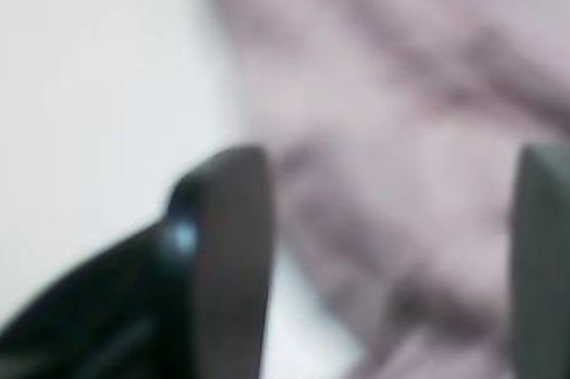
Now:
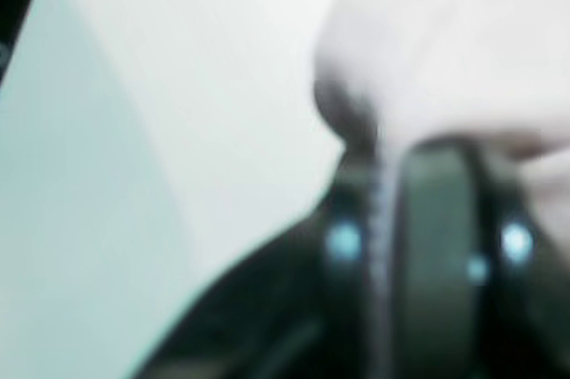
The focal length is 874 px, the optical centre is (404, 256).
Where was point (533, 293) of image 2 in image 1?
on the gripper
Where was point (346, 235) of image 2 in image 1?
on the gripper
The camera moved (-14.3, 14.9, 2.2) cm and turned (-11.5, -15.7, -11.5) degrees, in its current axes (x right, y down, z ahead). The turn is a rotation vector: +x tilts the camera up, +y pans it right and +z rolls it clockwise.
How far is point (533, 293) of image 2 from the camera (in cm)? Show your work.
Match in image 1: it moves with the camera, so can't triangulate
Depth by eye ≈ 9.4 cm
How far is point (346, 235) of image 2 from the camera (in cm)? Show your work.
Match in image 1: it moves with the camera, so can't triangulate
Depth by eye ≈ 9.9 cm
